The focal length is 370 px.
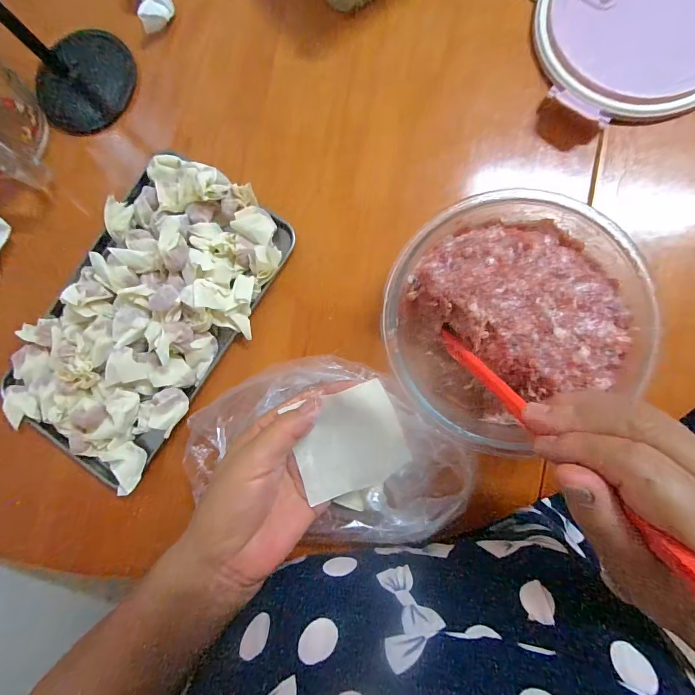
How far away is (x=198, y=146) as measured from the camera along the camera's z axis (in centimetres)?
33.5

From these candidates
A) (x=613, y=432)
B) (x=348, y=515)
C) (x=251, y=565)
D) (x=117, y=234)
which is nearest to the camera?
(x=613, y=432)

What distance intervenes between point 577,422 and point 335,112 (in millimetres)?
318

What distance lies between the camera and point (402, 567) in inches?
9.67

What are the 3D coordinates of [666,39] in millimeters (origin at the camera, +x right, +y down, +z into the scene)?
(262, -252, 306)

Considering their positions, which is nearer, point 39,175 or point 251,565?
point 251,565

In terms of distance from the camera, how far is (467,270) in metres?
0.250

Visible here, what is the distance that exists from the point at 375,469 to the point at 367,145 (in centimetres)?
27.6

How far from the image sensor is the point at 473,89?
0.331 metres

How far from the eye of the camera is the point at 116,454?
0.301 m

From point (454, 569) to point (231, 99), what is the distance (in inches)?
16.67

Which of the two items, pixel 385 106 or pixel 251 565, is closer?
pixel 251 565

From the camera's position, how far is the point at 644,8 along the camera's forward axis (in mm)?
307

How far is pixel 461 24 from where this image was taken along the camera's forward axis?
331mm

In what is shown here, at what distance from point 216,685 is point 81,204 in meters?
0.430

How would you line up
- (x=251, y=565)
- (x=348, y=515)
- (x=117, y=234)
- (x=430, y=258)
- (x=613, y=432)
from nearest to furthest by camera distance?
(x=613, y=432), (x=251, y=565), (x=430, y=258), (x=348, y=515), (x=117, y=234)

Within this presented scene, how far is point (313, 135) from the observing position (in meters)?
0.335

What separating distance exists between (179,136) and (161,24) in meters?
0.111

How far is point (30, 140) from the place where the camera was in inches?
13.17

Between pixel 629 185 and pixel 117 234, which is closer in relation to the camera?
pixel 629 185

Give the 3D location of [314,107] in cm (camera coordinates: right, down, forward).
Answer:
(-3.0, -21.5, 33.7)

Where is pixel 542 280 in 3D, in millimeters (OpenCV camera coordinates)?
(127, -43, 240)

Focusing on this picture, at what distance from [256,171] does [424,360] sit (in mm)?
221
